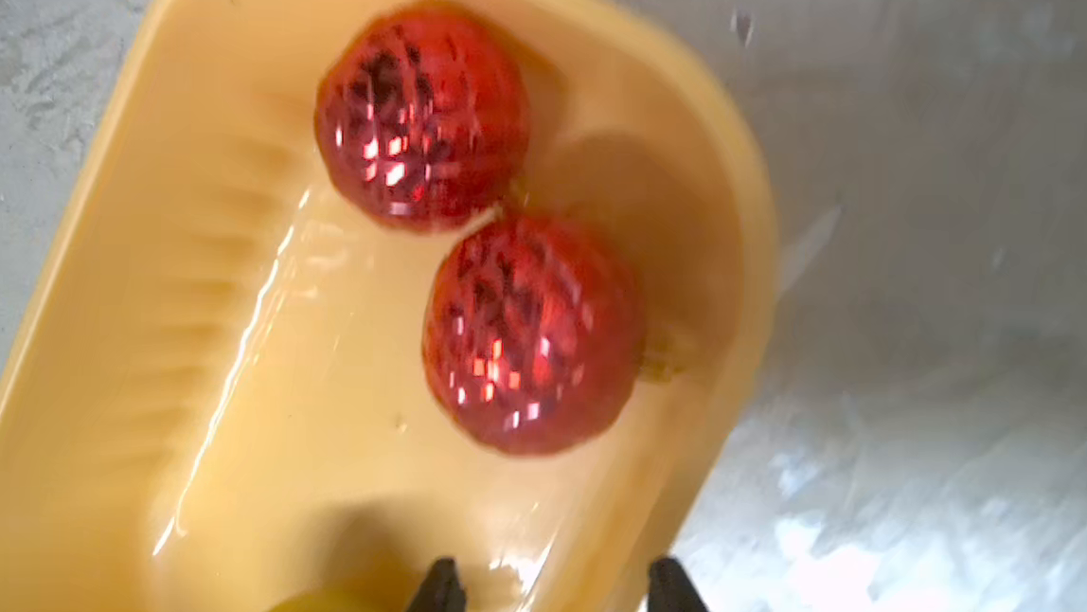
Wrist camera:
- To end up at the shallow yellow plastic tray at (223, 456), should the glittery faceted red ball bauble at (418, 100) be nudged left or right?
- Left.
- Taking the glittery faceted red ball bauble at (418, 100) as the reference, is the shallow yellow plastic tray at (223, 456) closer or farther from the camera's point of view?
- Farther.
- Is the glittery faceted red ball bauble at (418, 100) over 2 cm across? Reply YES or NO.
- YES.
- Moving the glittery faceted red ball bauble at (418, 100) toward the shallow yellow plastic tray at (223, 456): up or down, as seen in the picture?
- Down.
